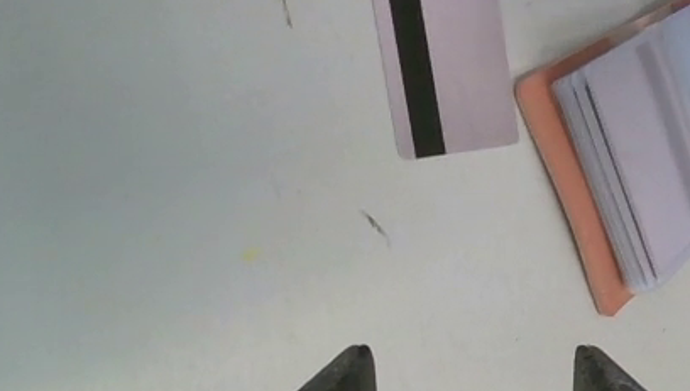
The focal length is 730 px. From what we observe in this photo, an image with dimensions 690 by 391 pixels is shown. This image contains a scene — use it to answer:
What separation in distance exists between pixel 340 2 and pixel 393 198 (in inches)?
2.53

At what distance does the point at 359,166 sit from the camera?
241 mm

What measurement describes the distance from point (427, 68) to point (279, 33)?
0.174ft

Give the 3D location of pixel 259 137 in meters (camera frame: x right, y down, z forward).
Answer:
(-0.024, -0.016, 0.227)

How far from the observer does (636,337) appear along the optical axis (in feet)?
0.978

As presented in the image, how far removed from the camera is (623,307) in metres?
0.295

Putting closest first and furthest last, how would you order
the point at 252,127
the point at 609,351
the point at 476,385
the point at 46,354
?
the point at 46,354 → the point at 252,127 → the point at 476,385 → the point at 609,351

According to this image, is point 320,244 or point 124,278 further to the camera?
point 320,244

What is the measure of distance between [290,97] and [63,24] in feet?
0.203

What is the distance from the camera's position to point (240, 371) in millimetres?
218

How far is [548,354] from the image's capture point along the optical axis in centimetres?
27.4

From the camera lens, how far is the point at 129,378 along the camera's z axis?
0.671ft

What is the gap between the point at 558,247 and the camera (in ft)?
0.918

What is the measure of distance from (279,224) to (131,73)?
5.7 cm

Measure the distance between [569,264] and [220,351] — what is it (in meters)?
0.142

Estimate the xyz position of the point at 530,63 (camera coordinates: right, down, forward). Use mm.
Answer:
(72, -51, 279)

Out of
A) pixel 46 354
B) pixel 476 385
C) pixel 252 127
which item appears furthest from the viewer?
pixel 476 385

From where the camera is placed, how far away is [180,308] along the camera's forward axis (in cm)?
21.2

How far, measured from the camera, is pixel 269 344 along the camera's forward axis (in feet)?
0.731

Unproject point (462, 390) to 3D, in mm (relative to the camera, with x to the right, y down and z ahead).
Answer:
(42, 70, 254)

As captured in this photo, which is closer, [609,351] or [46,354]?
[46,354]

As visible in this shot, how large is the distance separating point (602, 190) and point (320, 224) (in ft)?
0.385
